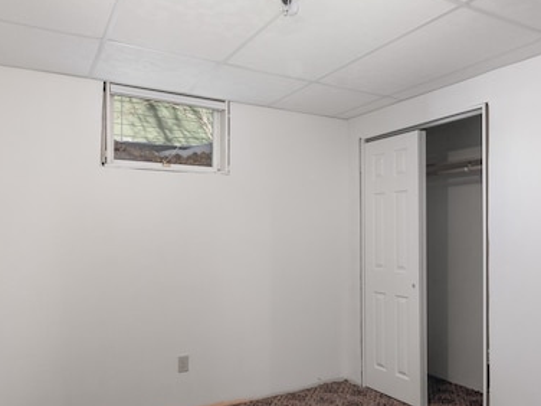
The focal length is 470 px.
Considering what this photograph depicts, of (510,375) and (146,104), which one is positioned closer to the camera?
(510,375)

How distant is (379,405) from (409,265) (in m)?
1.08

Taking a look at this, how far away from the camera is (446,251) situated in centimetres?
404

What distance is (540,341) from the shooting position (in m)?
2.46

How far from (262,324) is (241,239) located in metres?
0.71

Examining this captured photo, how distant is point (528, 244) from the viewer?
2541mm

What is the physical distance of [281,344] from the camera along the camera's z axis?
3833 mm

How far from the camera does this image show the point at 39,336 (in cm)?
308

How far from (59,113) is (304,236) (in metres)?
1.98

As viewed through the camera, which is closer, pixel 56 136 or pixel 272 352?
pixel 56 136

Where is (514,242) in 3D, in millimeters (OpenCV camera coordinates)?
(1439, 233, 2625)

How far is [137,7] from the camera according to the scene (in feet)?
7.14

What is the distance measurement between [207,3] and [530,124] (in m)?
1.85

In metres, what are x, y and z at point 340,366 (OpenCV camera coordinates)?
(0.62, 1.44, 4.07)

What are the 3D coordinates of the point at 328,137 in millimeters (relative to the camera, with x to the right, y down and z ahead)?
(522, -569, 4109)

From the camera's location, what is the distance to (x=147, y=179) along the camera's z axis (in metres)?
3.42

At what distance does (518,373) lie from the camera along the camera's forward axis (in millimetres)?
2575

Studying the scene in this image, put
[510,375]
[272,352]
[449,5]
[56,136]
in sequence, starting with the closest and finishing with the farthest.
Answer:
[449,5] → [510,375] → [56,136] → [272,352]

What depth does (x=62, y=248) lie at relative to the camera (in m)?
3.16

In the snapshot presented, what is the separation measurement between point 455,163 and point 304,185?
4.10 ft

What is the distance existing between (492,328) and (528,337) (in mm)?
247

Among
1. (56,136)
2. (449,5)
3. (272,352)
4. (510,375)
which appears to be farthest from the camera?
(272,352)

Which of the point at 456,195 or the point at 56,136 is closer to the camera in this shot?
the point at 56,136
